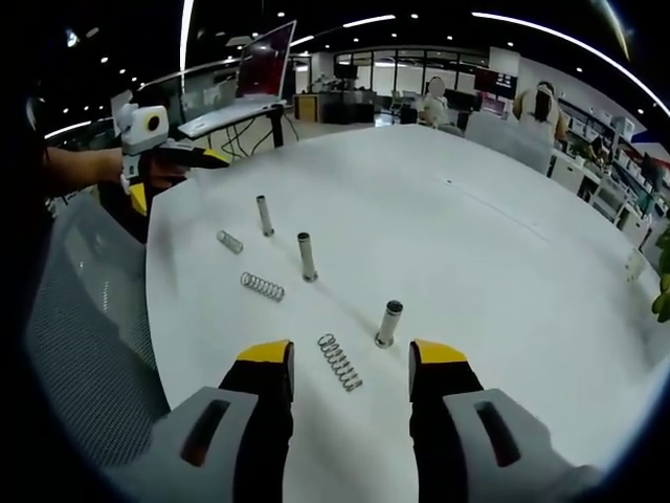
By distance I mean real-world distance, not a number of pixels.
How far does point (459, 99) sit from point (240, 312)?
5764 millimetres

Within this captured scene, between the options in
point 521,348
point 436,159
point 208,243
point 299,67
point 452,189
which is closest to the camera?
point 521,348

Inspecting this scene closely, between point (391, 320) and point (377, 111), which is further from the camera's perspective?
point (377, 111)

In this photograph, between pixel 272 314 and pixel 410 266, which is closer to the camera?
pixel 272 314

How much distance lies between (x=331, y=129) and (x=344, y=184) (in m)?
4.312

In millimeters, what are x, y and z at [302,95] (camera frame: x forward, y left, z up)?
(4201, 969, 3466)

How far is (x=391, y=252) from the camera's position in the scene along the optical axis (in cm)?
27.2

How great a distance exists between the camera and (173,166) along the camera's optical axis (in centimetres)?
26.3

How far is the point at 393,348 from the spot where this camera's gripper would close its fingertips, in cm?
7.1

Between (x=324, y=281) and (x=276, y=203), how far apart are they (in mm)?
192

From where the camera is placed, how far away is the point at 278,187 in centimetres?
41.3

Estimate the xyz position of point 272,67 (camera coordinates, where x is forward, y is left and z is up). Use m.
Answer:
(0.426, 0.190, 0.477)

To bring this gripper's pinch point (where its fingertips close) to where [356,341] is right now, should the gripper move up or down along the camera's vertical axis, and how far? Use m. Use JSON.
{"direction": "down", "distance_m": 0.022}

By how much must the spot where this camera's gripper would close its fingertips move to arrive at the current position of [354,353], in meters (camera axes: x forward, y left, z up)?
(0.050, -0.005, -0.030)

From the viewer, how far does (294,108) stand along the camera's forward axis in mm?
4556

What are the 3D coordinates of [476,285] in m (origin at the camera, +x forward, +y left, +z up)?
(0.226, -0.156, -0.045)

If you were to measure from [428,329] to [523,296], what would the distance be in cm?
14.8

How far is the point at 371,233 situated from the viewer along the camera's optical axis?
30.0cm

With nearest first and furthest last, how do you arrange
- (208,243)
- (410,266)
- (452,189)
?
1. (410,266)
2. (208,243)
3. (452,189)

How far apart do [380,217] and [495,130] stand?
3.044ft

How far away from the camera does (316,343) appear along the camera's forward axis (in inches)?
7.20

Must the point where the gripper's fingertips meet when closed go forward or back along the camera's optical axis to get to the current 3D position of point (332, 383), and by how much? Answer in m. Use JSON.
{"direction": "forward", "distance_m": 0.030}

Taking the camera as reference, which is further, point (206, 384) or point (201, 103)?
point (201, 103)

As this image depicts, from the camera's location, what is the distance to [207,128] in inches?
14.75

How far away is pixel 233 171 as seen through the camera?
1.652ft

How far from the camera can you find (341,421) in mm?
130

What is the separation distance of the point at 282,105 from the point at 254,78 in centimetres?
20.4
